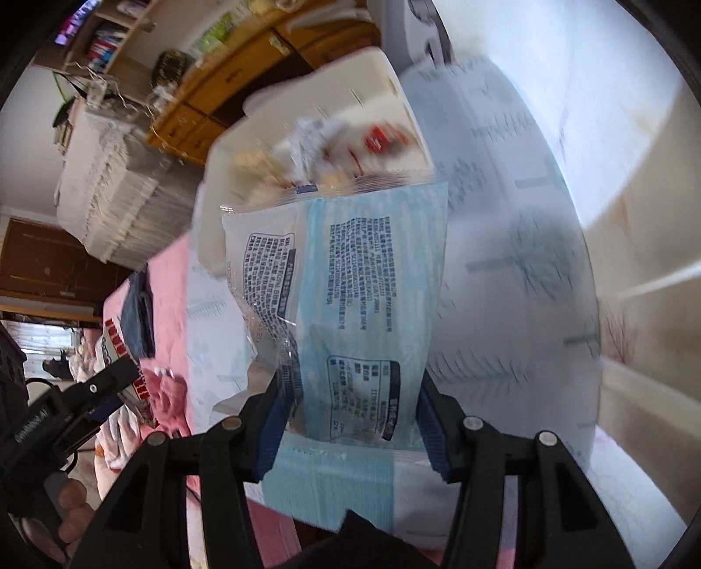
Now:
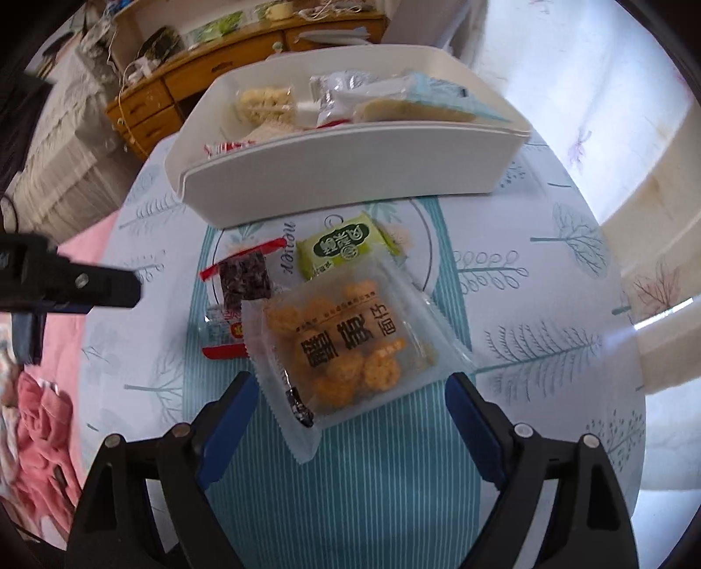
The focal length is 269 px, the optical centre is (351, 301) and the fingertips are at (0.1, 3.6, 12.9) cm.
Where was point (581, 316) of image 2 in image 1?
[516, 344]
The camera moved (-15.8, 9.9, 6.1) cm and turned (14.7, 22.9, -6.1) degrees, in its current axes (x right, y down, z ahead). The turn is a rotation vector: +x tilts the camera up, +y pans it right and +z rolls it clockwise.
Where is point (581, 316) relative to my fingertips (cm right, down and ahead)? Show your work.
Match in image 1: (516, 344)
Lens distortion: too large to triangulate
Depth ≈ 17.6 cm
Right of the camera ≈ 20.8 cm
Down from the camera ≈ 1.3 cm
From the fingertips = (right, down, depth) - fingertips = (20.8, 1.3, 17.6) - (0.1, 3.6, 12.9) = (20.7, -2.3, 4.7) cm
Is that point where the fingertips would close? no
